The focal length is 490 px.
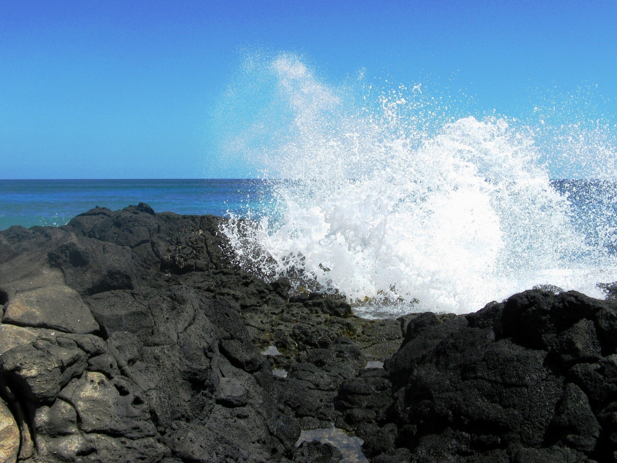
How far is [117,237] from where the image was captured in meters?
10.3

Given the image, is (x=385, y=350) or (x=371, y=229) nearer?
(x=385, y=350)

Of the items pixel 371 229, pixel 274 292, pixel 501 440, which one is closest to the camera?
pixel 501 440

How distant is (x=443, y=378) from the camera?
3.80m

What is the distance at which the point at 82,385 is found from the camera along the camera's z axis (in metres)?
2.99

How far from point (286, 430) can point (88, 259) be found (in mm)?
3690

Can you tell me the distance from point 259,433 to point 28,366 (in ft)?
5.50

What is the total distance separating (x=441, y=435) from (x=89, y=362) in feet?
7.99

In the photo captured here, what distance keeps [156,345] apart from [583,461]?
9.60 feet

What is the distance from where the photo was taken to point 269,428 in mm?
3803

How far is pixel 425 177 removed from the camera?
1017 centimetres

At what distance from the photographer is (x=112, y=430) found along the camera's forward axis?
2.92 m

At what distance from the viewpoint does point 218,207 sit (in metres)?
30.7

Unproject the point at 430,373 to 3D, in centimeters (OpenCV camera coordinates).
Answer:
(97, 113, 394)

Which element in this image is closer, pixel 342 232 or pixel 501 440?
pixel 501 440

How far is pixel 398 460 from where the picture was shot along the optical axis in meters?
3.49

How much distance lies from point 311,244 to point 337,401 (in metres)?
6.06

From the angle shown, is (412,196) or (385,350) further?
(412,196)

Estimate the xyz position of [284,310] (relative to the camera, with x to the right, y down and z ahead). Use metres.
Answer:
(-0.37, 1.21, 7.58)

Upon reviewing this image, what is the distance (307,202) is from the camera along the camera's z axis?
41.9ft

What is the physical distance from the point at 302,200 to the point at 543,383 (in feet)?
32.5

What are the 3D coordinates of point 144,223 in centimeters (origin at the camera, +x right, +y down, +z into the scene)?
(-358, -18, 1074)

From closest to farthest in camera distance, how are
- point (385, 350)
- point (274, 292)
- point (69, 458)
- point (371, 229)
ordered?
point (69, 458), point (385, 350), point (274, 292), point (371, 229)
